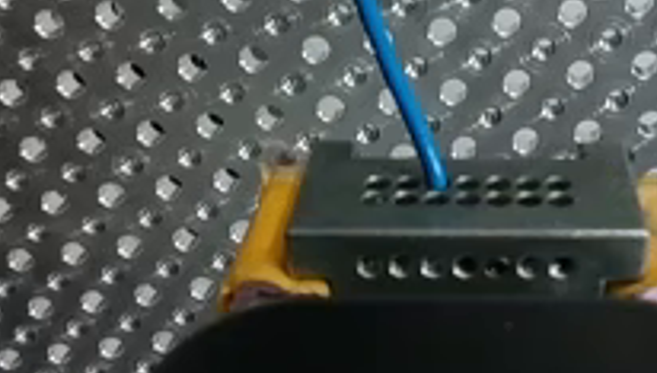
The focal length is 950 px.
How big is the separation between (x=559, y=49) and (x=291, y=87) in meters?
0.086

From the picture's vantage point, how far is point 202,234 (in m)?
0.339

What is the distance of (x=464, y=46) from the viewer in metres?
0.291

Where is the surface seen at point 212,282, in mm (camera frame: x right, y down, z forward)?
(-41, 34, 349)

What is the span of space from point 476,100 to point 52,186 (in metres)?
0.147

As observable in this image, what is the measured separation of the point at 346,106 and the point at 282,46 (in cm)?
2.8

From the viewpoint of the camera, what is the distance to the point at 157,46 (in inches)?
12.27

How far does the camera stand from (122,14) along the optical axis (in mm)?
307

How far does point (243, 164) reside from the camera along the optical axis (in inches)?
12.73

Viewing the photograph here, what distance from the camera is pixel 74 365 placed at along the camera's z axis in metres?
0.375

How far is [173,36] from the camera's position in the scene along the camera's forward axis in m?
0.306

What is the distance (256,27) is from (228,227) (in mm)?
74

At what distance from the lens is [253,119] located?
1.032 feet

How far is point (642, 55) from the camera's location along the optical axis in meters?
0.283

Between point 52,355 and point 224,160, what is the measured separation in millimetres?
111

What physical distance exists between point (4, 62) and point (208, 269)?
0.095 m

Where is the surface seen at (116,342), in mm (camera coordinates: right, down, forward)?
(-77, 57, 370)

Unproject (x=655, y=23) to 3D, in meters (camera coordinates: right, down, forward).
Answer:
(0.098, -0.049, 0.276)
